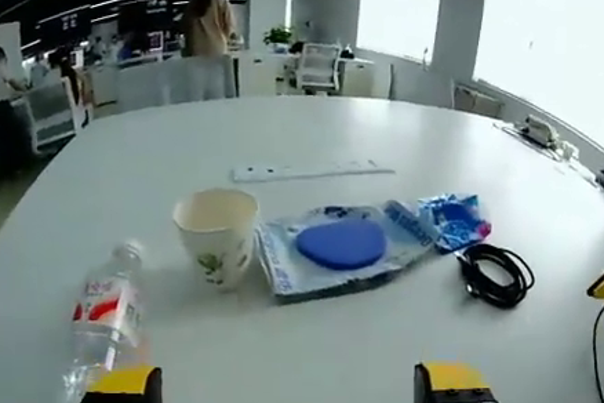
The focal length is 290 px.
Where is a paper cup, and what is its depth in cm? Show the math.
Position in the image: (214, 220)
Edges: (215, 189), (215, 286)
Size in the image = 286 − 189 = 97 px
Actual size ≈ 9.0 cm
Depth = focal length × actual size / size in the image = 290 × 9.0 / 97 = 26.9 cm
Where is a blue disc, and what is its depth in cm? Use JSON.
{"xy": [349, 243], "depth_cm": 32.1}
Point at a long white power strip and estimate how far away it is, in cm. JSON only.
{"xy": [244, 174], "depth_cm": 45.3}
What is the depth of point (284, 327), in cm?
24.7
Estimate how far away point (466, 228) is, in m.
0.367
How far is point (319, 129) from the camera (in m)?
0.651
